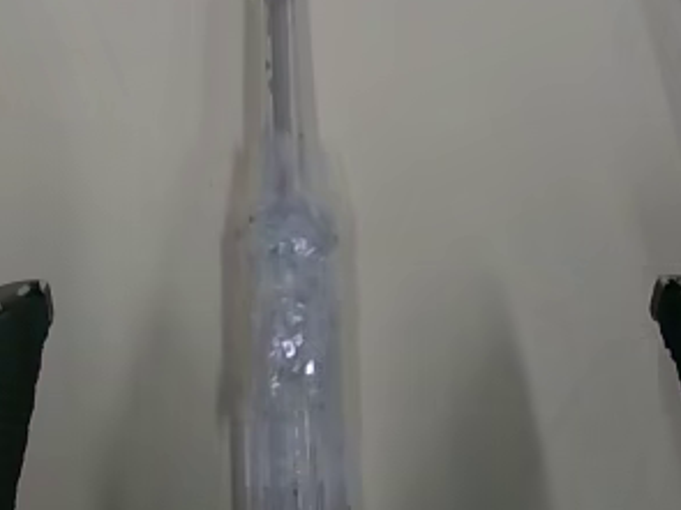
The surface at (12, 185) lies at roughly 5 inches from the camera.
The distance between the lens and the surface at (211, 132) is 6 inches.
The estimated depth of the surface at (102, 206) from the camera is 5 inches.
